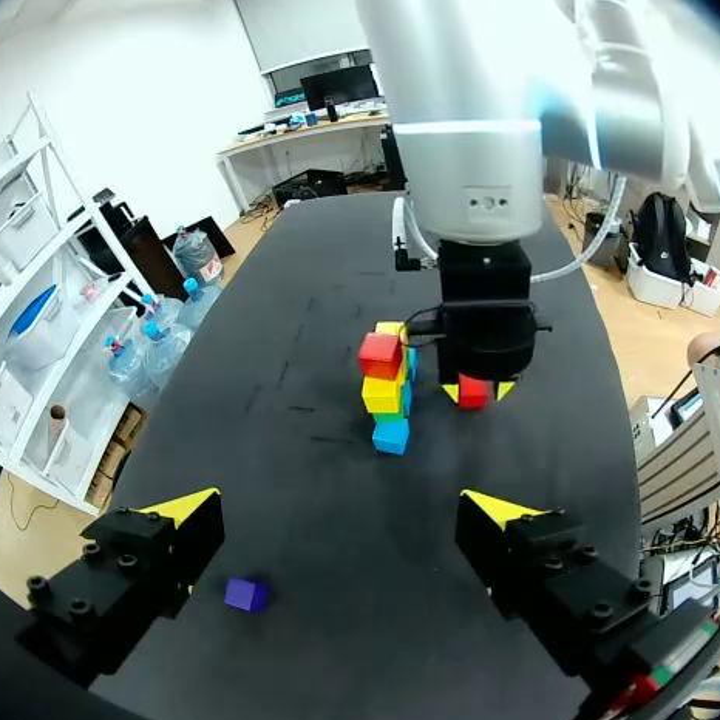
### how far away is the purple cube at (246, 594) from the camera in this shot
25.3 cm

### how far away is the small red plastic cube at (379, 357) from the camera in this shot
27.1 cm

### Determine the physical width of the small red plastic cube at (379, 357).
3.6 cm

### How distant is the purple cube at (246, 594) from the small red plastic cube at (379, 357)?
25.7 cm

